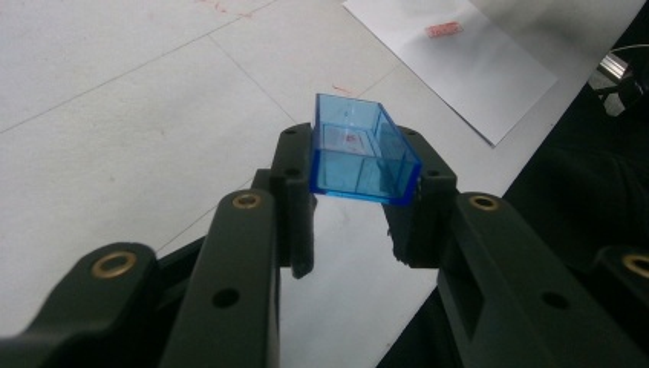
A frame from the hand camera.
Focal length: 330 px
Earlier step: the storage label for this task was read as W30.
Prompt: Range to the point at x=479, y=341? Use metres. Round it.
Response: Estimated at 0.06 metres.

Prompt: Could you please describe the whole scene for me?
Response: A black two-fingered gripper reaches in from the bottom of the photo, with a clear blue open container between its fingertips. Below is a pale surface with thin lines and a few reddish marks, and a white sheet of paper with a small red mark lies towards the upper right. The area along the right side is dark.

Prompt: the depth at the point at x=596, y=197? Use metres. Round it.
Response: 0.22 metres or so.

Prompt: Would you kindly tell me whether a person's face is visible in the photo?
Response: No, it isn't.

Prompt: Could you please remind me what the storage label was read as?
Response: W30

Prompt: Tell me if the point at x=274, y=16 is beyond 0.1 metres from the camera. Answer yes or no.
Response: Yes.

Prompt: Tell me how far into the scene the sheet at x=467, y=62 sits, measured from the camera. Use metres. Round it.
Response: Approximately 0.25 metres.

